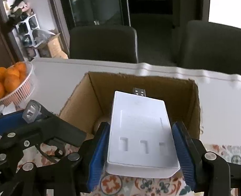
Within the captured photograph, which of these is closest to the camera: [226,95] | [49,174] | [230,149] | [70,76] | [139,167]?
[49,174]

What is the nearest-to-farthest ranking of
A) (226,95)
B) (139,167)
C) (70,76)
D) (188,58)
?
1. (139,167)
2. (226,95)
3. (70,76)
4. (188,58)

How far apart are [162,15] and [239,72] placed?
278.0 centimetres

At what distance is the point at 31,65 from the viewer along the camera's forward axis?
62.1 cm

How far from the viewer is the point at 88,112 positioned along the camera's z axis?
0.376 metres

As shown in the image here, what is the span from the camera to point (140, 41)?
2.222 m

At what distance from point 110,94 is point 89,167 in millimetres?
308

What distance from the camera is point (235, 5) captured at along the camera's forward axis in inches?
34.04

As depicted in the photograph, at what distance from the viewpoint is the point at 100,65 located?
25.66 inches

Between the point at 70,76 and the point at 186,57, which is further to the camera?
the point at 186,57

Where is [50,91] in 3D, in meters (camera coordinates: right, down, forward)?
(-0.275, -0.022, 0.586)

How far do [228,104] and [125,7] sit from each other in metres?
1.308

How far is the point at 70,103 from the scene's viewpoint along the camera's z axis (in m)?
0.305

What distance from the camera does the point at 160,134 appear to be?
0.112 metres

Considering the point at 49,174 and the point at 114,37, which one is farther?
the point at 114,37

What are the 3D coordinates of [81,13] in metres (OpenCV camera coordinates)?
(-0.459, -0.915, 1.567)

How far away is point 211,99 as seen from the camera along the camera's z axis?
0.431 m

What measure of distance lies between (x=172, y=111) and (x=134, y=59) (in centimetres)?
35.0

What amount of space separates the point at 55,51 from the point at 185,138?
76.98 inches

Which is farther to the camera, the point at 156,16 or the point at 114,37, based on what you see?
the point at 156,16

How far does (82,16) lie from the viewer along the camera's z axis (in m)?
1.594

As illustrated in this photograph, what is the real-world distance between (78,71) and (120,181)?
18.45 inches

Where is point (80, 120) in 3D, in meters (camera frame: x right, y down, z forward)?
(-0.087, 0.050, 0.345)
